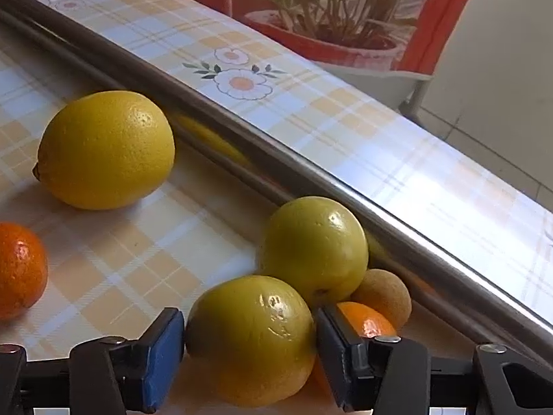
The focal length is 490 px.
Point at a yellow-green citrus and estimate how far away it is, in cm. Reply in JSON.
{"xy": [254, 339], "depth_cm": 15.1}
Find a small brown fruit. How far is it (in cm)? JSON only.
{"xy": [383, 293], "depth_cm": 19.4}
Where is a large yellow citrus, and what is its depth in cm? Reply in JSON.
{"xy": [108, 150], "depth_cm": 19.7}
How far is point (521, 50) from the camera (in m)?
1.038
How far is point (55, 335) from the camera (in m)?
0.179
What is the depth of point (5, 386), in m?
0.073
